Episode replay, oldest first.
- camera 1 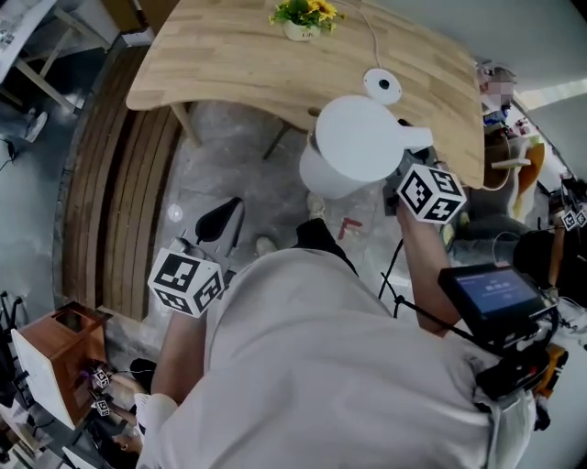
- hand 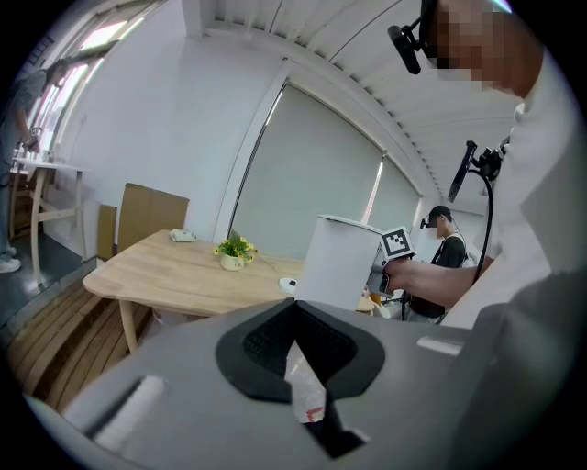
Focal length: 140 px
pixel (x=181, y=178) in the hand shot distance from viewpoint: 34.1 inches.
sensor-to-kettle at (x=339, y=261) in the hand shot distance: 8.5 inches.
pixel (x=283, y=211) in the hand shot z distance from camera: 56.0 inches.
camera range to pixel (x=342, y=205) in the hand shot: 67.1 inches.
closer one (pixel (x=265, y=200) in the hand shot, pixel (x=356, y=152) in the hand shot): Pixel (x=265, y=200) in the hand shot.
